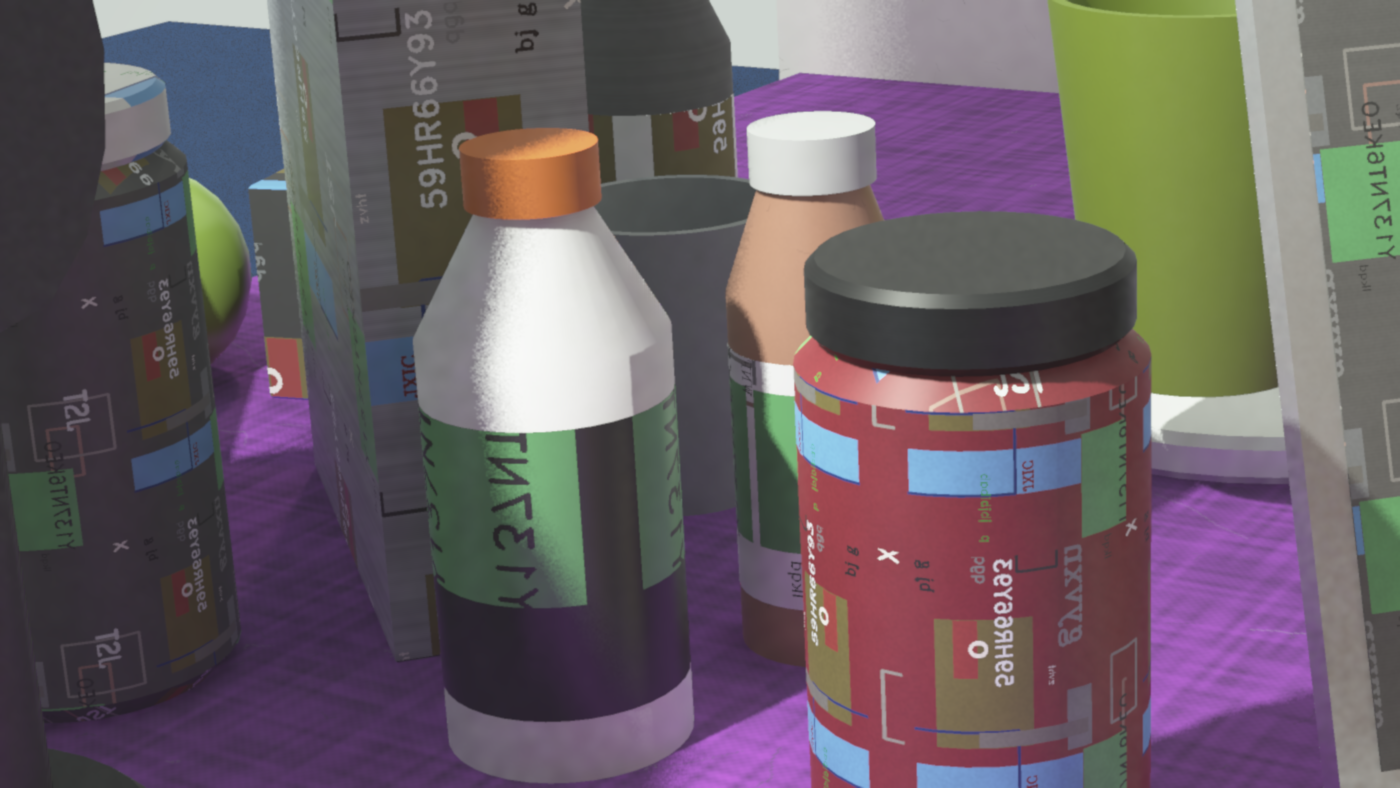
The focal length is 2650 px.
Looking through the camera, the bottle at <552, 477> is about 0.566 m away.
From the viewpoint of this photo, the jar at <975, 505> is 0.466 m away.
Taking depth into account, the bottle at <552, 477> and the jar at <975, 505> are 0.128 m apart.
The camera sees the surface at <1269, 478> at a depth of 0.739 m.
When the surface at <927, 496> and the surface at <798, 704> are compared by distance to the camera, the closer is the surface at <927, 496>.
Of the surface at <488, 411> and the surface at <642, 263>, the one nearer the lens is the surface at <488, 411>.
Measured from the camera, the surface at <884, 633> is 0.480 m away.
